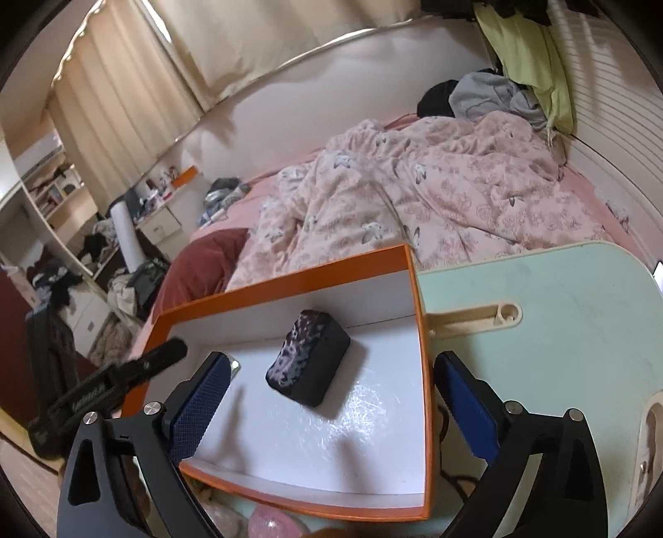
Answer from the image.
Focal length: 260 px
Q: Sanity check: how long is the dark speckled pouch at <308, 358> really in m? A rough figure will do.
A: 0.06 m
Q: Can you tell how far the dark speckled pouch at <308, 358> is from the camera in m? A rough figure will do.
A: 0.15 m
